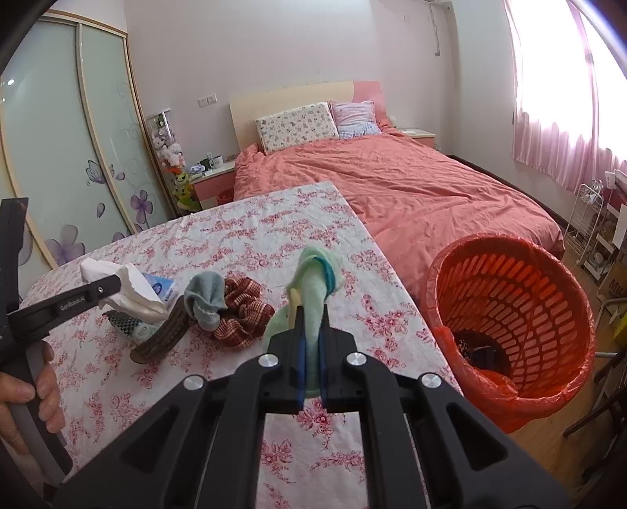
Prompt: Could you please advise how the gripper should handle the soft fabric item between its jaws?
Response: Please grip it gently but securely, and lift it slowly so the fabric does not snag or slip.

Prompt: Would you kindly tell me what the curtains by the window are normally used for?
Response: Blocking light and giving privacy.

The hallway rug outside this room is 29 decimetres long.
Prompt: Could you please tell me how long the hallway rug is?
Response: 29 decimetres.

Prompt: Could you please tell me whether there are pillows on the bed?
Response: Yes, there are pillows at the head of the bed.

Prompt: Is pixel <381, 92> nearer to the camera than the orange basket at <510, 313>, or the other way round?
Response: The orange basket at <510, 313>

